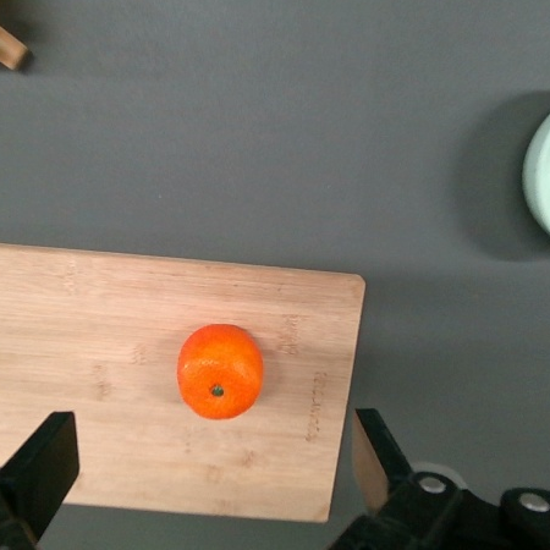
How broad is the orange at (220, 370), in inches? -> 2.6
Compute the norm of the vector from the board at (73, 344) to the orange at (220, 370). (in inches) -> 5.4
